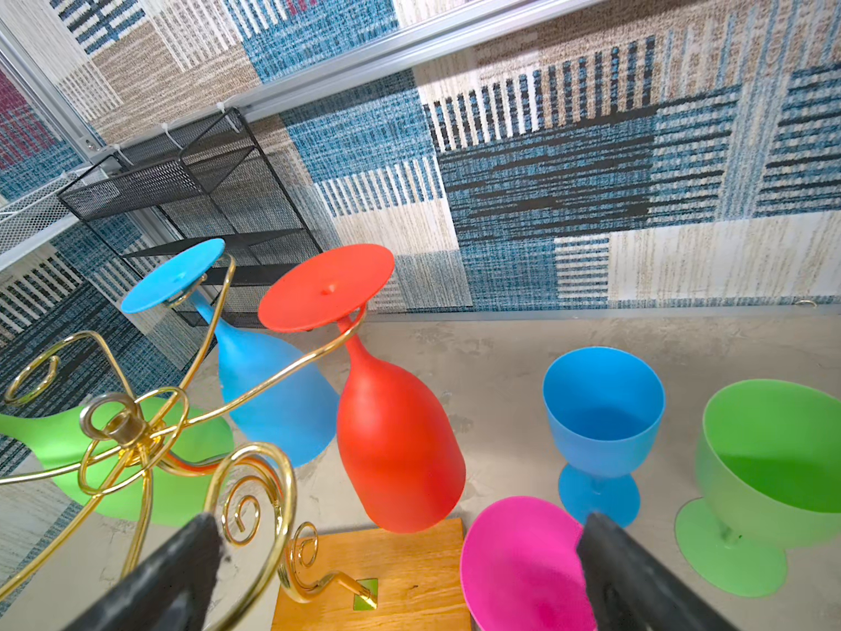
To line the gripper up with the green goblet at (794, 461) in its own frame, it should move 281mm to the right and 110mm down.
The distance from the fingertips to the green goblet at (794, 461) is 329mm.
